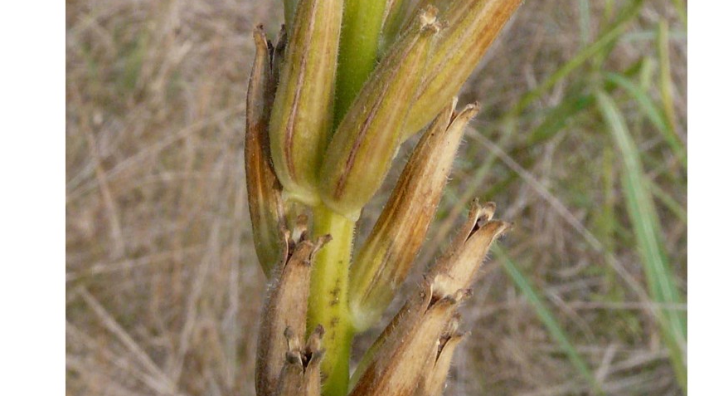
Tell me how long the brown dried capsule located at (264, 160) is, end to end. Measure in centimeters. Roughly 2.8 centimeters.
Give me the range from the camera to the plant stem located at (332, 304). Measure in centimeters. Roughly 16.7 centimeters.
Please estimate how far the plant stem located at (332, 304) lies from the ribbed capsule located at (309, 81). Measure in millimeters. Roughly 26 millimeters.
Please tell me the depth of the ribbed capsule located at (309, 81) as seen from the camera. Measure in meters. Roughly 0.160 meters.
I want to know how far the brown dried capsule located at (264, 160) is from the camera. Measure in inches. Roughly 6.6 inches.
